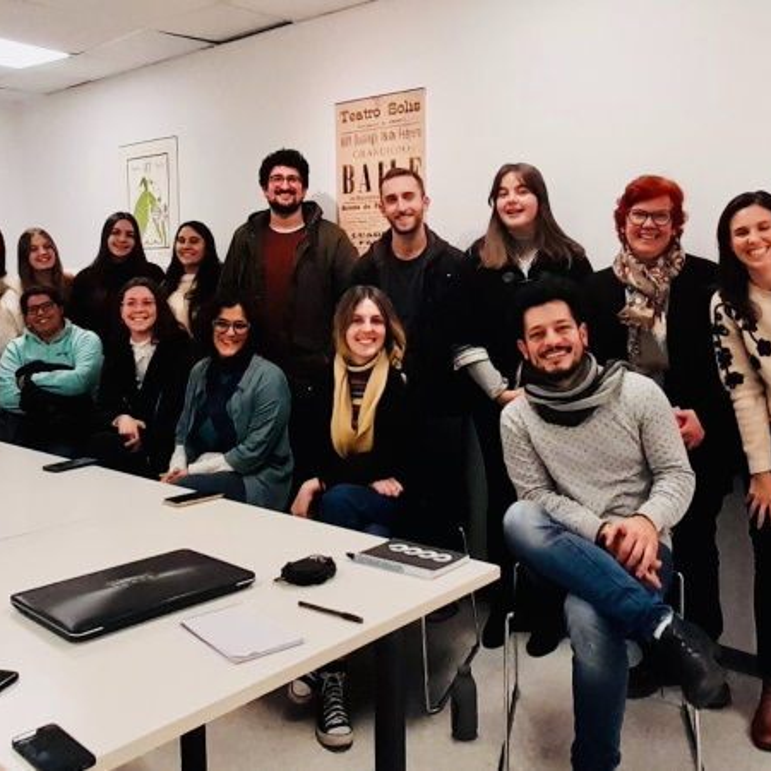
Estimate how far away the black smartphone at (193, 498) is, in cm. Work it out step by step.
Edge pixels: (167, 505), (220, 493)
Physical size across the view ≈ 13.3 cm
Apparent size = sqrt((220 - 167)^2 + (505 - 493)^2) = 54 px
Focal length ≈ 870 px
Distance from the camera = focal length * physical size / apparent size = 870 * 13.3 / 54 = 214.3 cm
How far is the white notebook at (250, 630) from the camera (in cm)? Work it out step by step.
Edge pixels: (181, 621), (303, 642)
Physical size across the view ≈ 18.7 cm
Apparent size = sqrt((303 - 181)^2 + (642 - 621)^2) = 124 px
Distance from the camera = focal length * physical size / apparent size = 870 * 18.7 / 124 = 131.2 cm
